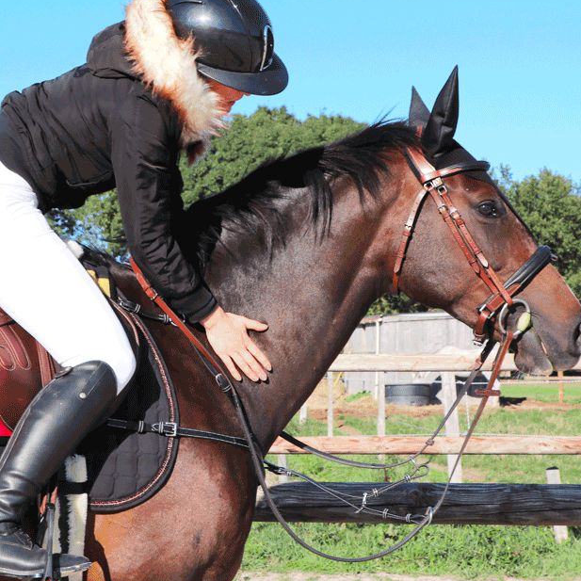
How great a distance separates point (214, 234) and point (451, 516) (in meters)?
2.58

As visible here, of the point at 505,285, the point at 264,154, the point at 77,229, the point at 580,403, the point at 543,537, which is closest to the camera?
the point at 505,285

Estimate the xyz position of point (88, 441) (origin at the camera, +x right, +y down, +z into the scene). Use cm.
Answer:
(-63, 47, 255)

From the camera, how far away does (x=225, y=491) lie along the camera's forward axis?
8.74 feet

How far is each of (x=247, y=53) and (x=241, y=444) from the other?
4.35ft

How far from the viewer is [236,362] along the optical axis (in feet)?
9.53

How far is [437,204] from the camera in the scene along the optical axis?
10.2 feet

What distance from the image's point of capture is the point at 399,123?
3.30m

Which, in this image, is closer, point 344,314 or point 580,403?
point 344,314

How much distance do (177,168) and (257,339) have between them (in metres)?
0.68

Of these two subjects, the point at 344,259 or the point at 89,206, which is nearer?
the point at 344,259

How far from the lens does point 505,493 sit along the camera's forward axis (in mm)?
4830

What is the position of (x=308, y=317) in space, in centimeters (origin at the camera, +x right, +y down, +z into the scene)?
(7, 10, 307)

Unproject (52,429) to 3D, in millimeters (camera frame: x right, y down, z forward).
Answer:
(-677, 396, 2332)

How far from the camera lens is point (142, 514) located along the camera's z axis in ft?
8.32

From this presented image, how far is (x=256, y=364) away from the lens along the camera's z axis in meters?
2.92

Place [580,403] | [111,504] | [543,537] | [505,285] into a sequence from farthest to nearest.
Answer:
[580,403] → [543,537] → [505,285] → [111,504]

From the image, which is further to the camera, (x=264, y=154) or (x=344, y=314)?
(x=264, y=154)

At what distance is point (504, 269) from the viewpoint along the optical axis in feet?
10.2

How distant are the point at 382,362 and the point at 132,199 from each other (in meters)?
4.92

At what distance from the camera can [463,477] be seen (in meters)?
10.8

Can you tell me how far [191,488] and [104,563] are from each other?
342 millimetres

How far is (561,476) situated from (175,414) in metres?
10.0
